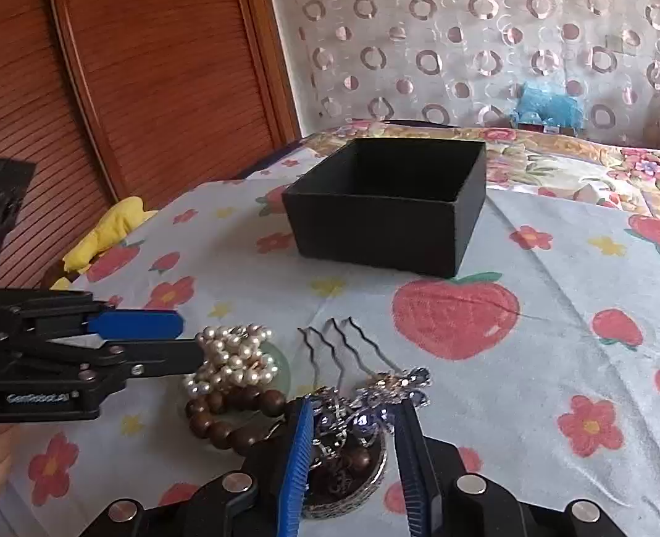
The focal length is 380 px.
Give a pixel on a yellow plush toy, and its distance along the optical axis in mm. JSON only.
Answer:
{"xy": [109, 228], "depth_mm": 618}

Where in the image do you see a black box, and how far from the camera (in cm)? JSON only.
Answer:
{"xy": [387, 216], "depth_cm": 23.8}

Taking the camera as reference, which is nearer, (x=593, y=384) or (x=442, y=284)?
(x=593, y=384)

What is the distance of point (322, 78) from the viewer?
83.28 inches

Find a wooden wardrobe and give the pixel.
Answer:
(47,55)

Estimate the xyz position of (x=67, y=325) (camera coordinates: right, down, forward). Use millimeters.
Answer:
(-151, 27, 179)

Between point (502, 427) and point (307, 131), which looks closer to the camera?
point (502, 427)

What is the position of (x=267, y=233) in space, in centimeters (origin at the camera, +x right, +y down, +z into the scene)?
(-5.8, -3.3, 34.9)

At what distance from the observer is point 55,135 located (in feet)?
2.303

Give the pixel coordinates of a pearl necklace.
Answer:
(233, 358)

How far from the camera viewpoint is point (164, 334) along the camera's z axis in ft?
0.698

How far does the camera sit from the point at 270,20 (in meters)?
1.917

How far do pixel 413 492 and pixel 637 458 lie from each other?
0.132m

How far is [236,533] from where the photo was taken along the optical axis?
58mm

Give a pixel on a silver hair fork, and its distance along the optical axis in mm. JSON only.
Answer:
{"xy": [367, 419], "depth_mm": 149}

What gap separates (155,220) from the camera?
45.7 cm

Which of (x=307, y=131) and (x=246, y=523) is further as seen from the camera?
(x=307, y=131)

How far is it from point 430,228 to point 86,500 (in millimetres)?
263

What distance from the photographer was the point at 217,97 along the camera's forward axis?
1.114 metres

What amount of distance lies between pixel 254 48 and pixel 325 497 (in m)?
1.412

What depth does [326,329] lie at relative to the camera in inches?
9.00

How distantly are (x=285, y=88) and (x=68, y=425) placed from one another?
233.6 centimetres

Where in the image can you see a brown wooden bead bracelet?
(226, 426)
